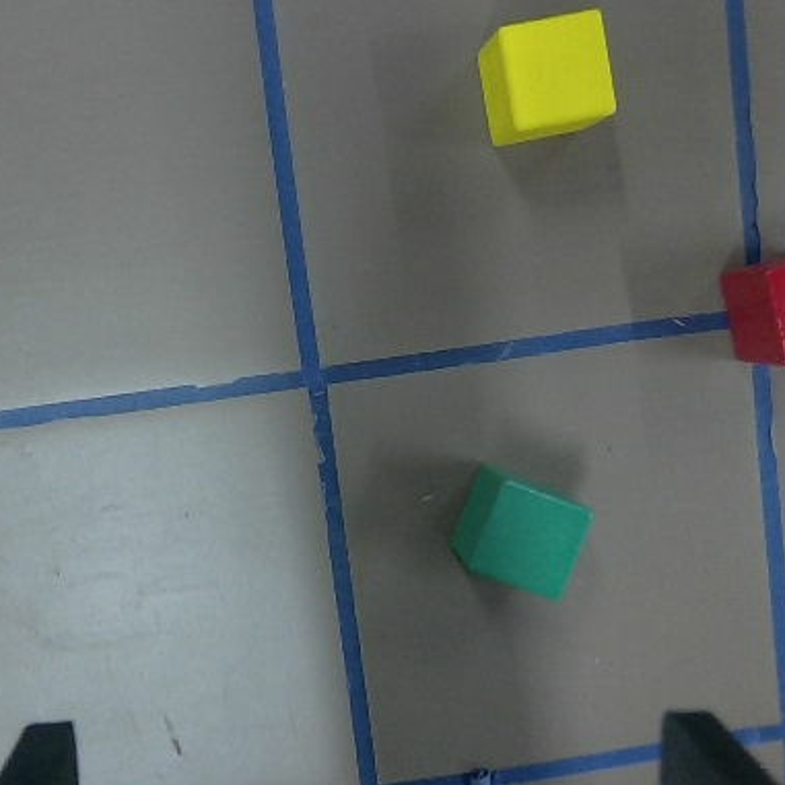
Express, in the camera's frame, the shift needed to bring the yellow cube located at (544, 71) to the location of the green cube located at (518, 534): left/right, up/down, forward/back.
left by 9 mm, down by 216 mm and forward by 17 mm

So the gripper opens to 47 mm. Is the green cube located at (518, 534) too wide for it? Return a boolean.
true

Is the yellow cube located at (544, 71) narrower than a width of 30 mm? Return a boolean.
false

